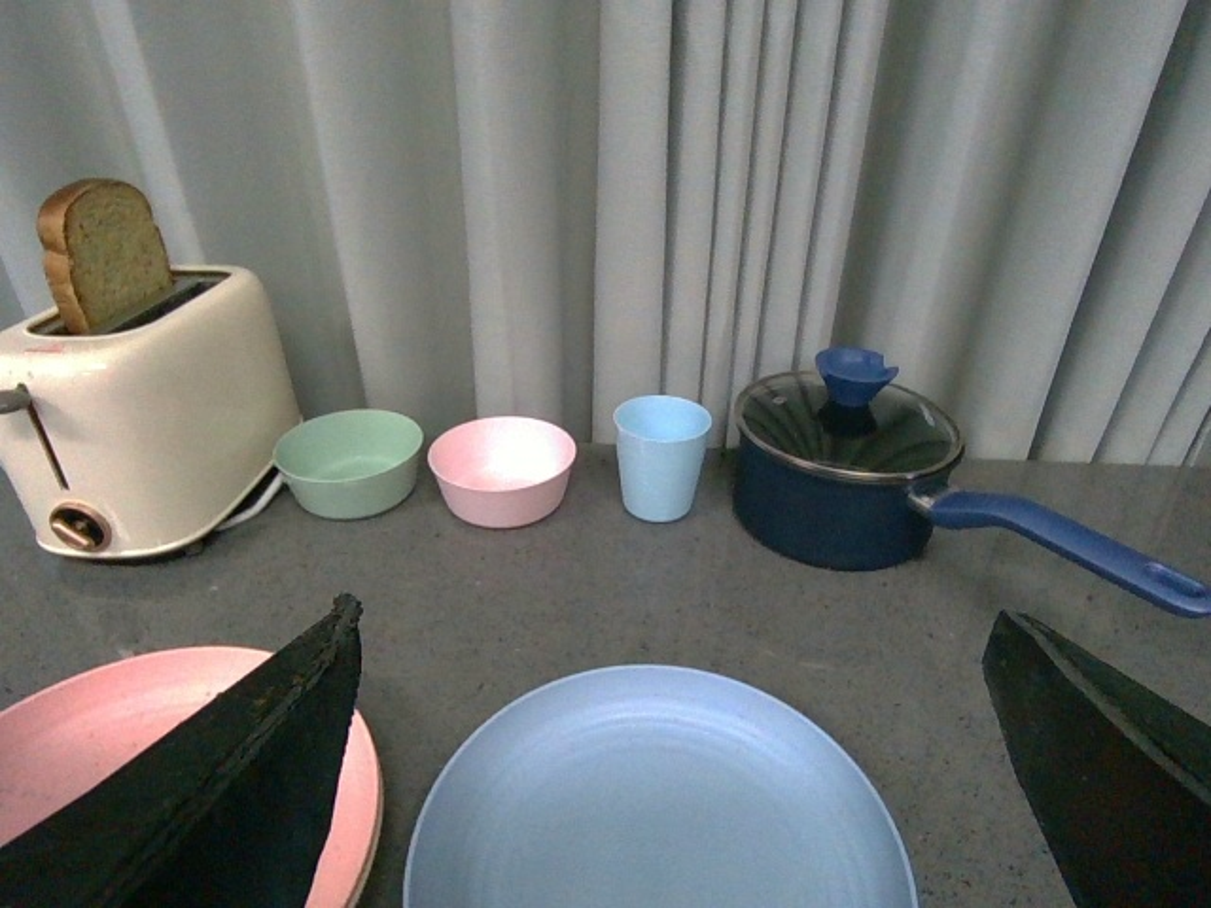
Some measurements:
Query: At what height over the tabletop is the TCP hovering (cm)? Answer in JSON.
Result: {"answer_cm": 27.9}
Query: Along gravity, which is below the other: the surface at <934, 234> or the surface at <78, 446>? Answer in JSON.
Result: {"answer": "surface at <78, 446>"}
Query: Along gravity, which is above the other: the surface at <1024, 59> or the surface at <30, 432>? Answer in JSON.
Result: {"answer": "surface at <1024, 59>"}
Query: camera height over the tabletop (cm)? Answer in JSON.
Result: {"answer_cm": 35.0}
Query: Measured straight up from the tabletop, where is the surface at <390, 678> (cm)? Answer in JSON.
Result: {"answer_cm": 0.0}
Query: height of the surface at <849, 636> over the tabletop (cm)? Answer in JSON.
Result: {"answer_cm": 0.0}
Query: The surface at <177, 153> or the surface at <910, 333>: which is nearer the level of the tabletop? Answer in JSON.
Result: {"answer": "surface at <910, 333>"}
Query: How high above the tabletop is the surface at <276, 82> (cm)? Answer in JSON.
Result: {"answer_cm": 29.8}
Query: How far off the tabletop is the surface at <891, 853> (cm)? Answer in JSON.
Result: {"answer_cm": 2.7}
